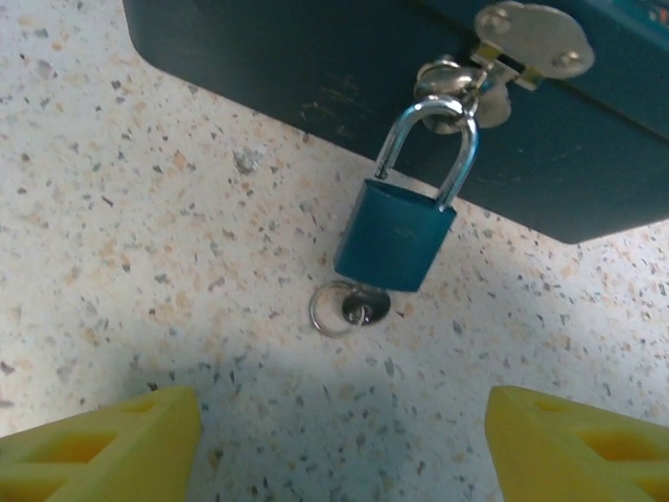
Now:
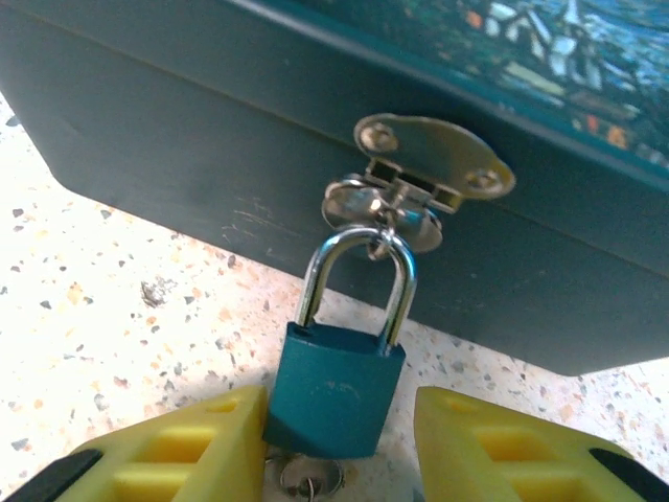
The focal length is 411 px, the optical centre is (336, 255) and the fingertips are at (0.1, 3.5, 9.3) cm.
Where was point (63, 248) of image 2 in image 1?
[162, 120]
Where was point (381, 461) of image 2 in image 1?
[429, 299]
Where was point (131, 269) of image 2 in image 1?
[222, 141]
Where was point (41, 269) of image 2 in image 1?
[147, 138]
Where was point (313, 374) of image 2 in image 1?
[385, 220]
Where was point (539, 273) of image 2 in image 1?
[576, 148]
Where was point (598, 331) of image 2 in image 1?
[608, 200]
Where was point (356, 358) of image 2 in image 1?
[419, 210]
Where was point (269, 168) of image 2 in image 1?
[373, 51]
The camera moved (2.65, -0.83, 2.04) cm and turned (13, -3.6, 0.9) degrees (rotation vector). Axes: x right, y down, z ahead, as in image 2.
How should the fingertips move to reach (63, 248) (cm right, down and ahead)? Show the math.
Match in image 1: (162, 120)
Lens distortion: small
Corrected for the turn = (162, 120) rotated by (-13, 3.6, -0.9) degrees = (198, 222)
Parallax in x = 198 - 63 = 135 px
Pixels from centre = 198 - 336 = -138 px
Depth = (focal length × move right - pixels from centre × move ahead) / parallax = (411 × 2.65 - (-138) × 2.04) / 135 = (1089.15 - (-281.52)) / 135 = 1370.67 / 135 = 10.2 cm
Right of the camera = (x - centre x) × depth / focal length = (63 - 336) × 10.2 / 411 = -6.8 cm
Down from the camera = (y - centre y) × depth / focal length = (248 - 255) × 10.2 / 411 = -0.2 cm
From the fingertips = (right, down, depth) - fingertips = (-6.8, -0.2, 10.2) - (0.1, 3.5, 9.3) = (-6.9, -3.7, 0.9) cm
Between the fingers? no
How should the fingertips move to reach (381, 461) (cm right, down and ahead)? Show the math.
Match in image 1: (429, 299)
Lens distortion: small
Corrected for the turn = (429, 299) rotated by (-13, 3.6, -0.9) degrees = (464, 397)
Parallax in x = 464 - 381 = 83 px
Pixels from centre = 464 - 336 = 128 px
Depth = (focal length × move right - pixels from centre × move ahead) / parallax = (411 × 2.65 - 128 × 2.04) / 83 = (1089.15 - 261.12) / 83 = 828.03 / 83 = 10.0 cm
Right of the camera = (x - centre x) × depth / focal length = (381 - 336) × 10.0 / 411 = 1.1 cm
Down from the camera = (y - centre y) × depth / focal length = (461 - 255) × 10.0 / 411 = 5.0 cm
From the fingertips = (right, down, depth) - fingertips = (1.1, 5.0, 10.0) - (0.1, 3.5, 9.3) = (1.0, 1.5, 0.7) cm
Between the fingers? maybe
